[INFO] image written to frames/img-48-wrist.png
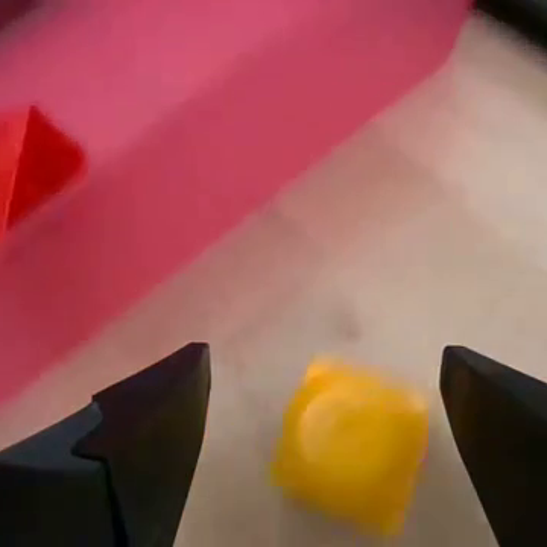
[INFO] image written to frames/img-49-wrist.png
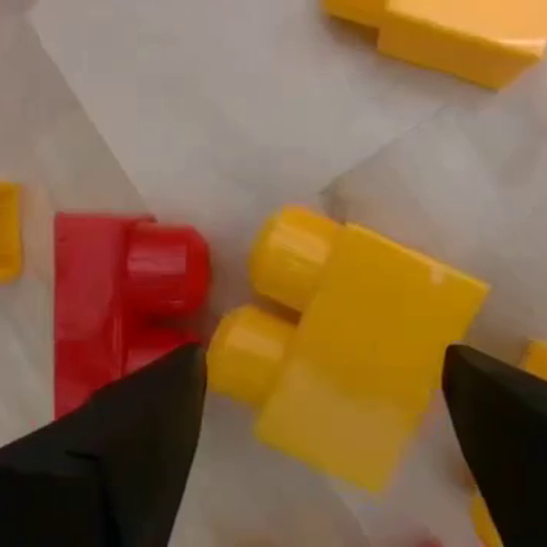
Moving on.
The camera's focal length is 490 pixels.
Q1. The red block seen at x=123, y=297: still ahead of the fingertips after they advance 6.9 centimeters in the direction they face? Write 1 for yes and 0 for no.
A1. 0

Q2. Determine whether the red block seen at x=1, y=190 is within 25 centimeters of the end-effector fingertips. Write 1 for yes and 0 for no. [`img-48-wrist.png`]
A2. 1

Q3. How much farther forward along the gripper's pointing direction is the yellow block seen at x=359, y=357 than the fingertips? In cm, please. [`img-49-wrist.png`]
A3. 1.3

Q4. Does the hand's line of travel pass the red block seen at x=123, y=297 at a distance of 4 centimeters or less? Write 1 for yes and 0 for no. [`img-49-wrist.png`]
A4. 0

